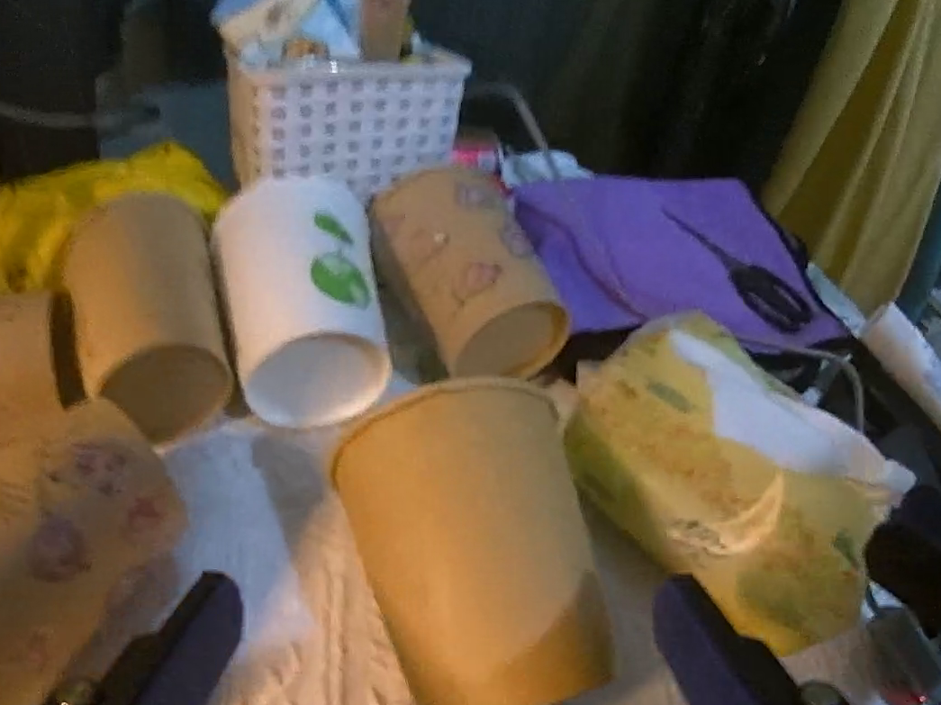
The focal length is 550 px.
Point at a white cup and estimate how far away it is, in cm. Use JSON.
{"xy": [290, 242], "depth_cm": 18.6}
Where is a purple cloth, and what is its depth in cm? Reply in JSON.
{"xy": [619, 263], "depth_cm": 26.6}
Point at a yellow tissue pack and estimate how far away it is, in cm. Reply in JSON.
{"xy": [774, 539], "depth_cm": 14.5}
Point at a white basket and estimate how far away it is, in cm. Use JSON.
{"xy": [365, 124], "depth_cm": 20.8}
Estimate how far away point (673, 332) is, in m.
0.18
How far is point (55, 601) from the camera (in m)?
0.10
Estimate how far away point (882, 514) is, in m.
0.14
